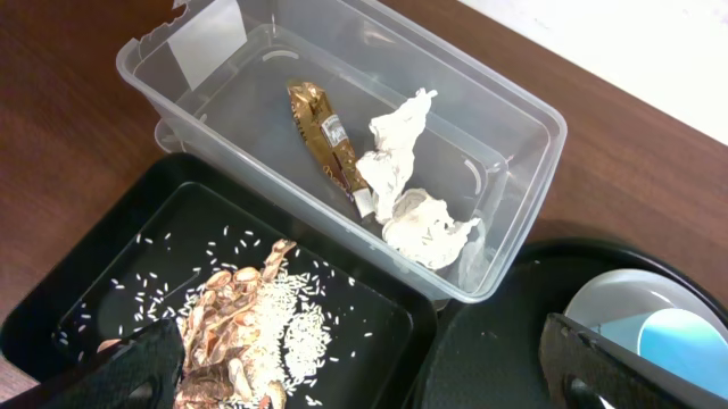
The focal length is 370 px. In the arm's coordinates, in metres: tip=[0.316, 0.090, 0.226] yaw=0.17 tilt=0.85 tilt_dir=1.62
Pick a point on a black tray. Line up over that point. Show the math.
Black tray: at (185, 200)
Spot straight below the gripper: (322, 349)
Error right in the picture ≈ -0.132 m
Error up in the picture ≈ 0.125 m
Picture right, in the arm's axes = (cos(yaw), sin(yaw)) = (cos(0.17), sin(0.17)) = (0.986, 0.169)
Picture up, in the arm's axes = (-sin(yaw), cos(yaw)) = (-0.169, 0.986)
Move = error right · picture right + error up · picture up = -0.132 · (0.986, 0.169) + 0.125 · (-0.169, 0.986) = (-0.151, 0.101) m
Goal = tip + move = (0.316, 0.090) + (-0.151, 0.101) = (0.165, 0.191) m
Length of the move = √((-0.151)² + 0.101²) = 0.182 m
Lined up to begin with (within 0.02 m)? 0.182 ≥ 0.02, so no
